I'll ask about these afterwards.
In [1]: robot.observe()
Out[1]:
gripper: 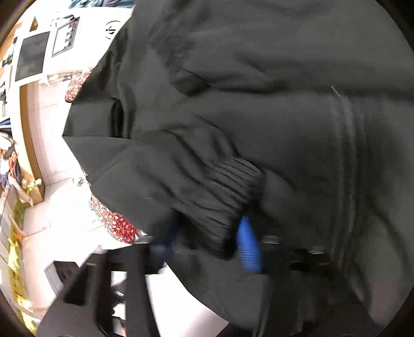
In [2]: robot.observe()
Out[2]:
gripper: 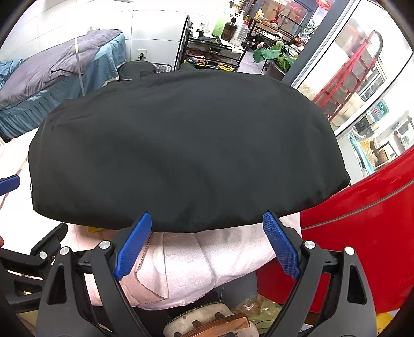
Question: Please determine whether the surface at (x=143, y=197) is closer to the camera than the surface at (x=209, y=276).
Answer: Yes

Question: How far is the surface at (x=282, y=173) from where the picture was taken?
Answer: ~6.2 inches

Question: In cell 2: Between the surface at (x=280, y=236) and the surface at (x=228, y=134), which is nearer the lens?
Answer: The surface at (x=280, y=236)

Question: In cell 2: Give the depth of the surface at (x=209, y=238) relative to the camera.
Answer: ~11.3 inches

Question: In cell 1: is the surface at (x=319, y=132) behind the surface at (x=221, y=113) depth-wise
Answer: No

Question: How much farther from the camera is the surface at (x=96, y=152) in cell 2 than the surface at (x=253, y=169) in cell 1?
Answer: 1.2 inches

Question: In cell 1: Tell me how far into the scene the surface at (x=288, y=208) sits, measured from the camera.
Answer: ~4.8 inches

